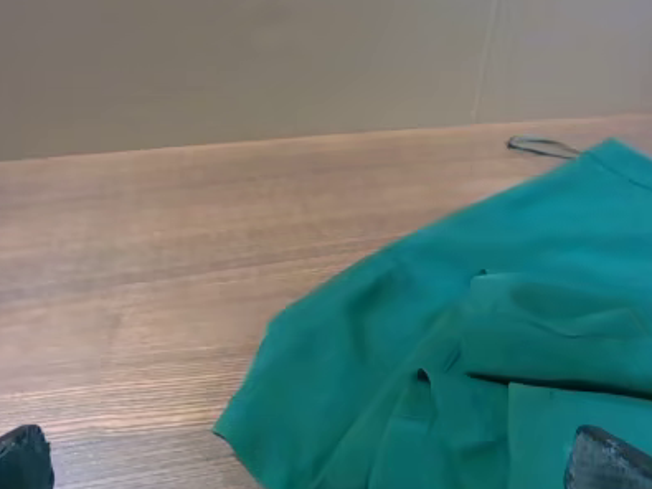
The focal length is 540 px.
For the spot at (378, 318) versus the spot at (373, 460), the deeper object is the spot at (378, 318).
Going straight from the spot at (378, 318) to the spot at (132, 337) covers 6 inches.
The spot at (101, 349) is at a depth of 13 inches.
